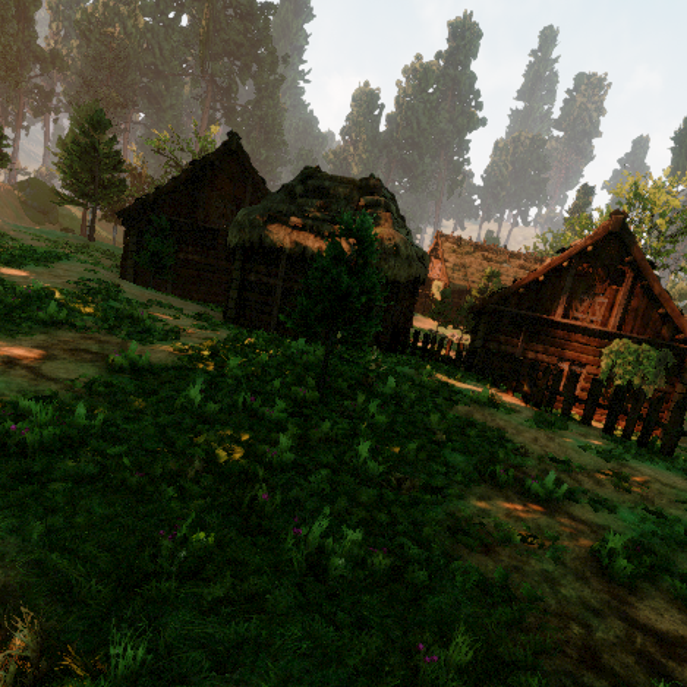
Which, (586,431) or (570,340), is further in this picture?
(570,340)

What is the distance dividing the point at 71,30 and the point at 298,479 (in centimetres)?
10538

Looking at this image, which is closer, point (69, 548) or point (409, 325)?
point (69, 548)

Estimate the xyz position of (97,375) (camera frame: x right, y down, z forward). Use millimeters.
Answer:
(-4087, 579, 7970)

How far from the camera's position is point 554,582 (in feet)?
15.1

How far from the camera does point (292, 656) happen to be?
10.2 feet

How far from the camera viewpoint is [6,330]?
30.9 feet

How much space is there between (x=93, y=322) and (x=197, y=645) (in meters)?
10.2

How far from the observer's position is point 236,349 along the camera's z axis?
39.6ft

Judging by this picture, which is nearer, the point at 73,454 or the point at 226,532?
the point at 226,532

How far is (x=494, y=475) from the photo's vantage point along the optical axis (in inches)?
284

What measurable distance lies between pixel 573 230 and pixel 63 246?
71986mm

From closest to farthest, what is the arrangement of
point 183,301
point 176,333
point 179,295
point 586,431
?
1. point 586,431
2. point 176,333
3. point 183,301
4. point 179,295

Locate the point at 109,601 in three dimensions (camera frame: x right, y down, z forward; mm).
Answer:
(-1693, 1878, 3310)

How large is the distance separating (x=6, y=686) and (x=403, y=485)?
4381mm

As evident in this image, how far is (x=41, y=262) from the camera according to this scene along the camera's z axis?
1770 cm

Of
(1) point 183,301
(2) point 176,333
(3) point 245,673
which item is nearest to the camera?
(3) point 245,673

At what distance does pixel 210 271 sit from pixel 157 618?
22.3m

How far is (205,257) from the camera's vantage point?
78.9 ft

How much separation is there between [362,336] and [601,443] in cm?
584

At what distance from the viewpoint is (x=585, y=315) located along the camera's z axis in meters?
18.8

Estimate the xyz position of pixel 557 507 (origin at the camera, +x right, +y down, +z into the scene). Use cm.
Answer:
(309, 238, 645)

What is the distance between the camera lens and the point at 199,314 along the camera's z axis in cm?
1804
